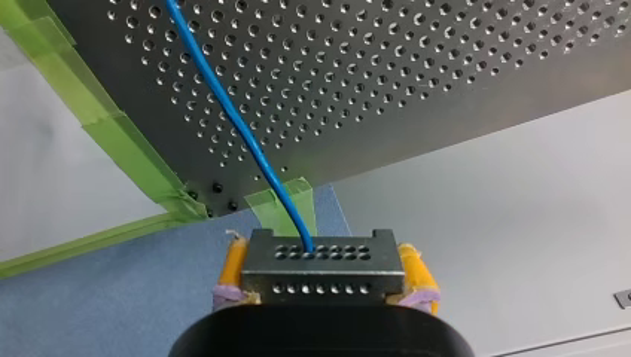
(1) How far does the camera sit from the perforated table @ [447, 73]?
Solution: Looks like 38.0 cm.
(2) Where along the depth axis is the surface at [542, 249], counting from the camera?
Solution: The depth is 78.2 cm.
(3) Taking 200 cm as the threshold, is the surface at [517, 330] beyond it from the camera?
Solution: No
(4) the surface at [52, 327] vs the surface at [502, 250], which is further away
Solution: It's the surface at [502, 250].
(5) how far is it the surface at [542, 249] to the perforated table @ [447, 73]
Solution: Roughly 53.0 cm.
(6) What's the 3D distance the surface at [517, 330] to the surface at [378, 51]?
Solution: I get 58.5 cm.
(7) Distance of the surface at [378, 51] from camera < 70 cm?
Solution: Yes
